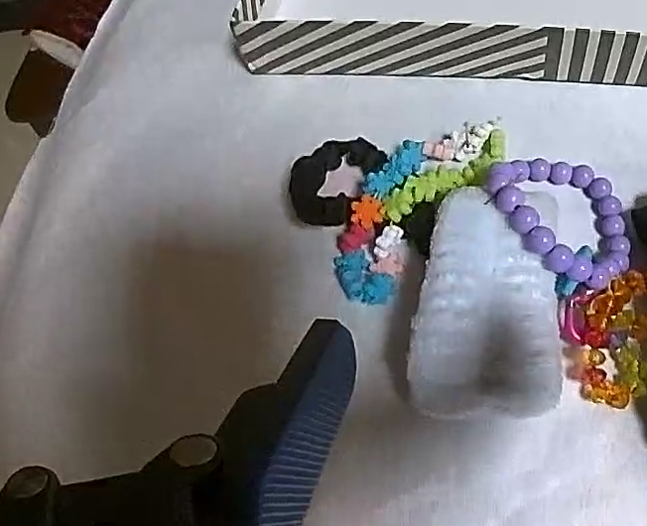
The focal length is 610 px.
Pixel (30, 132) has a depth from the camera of 145.7 centimeters.
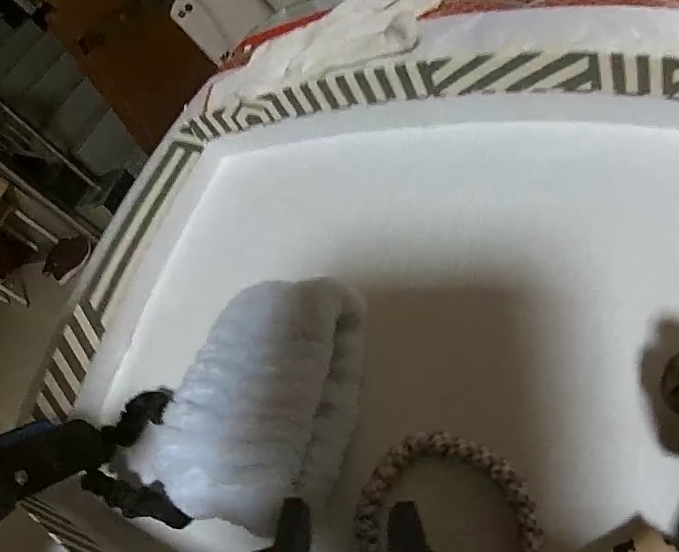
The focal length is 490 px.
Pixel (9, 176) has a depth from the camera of 174.0 centimeters.
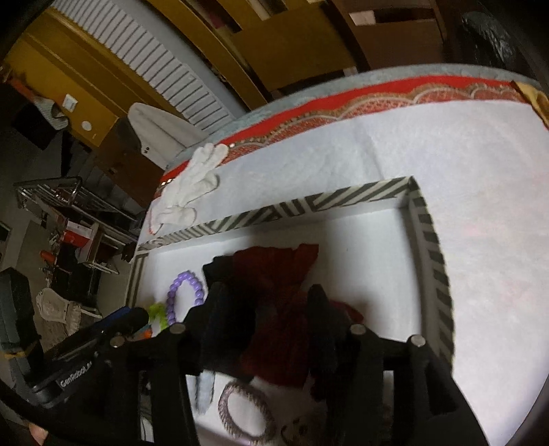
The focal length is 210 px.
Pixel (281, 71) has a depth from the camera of 56.5 centimeters.
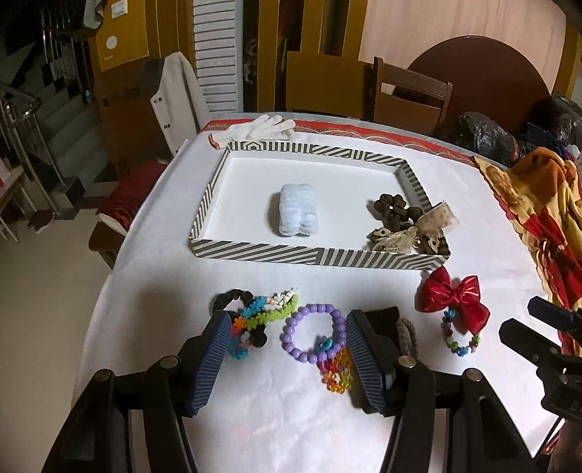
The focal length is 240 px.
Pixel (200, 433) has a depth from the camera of 15.9 centimeters.
